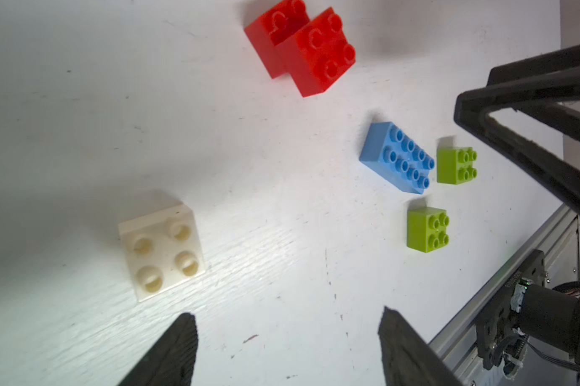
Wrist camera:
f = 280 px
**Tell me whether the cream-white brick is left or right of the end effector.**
Left

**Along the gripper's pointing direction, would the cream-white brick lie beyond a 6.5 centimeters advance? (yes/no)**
No

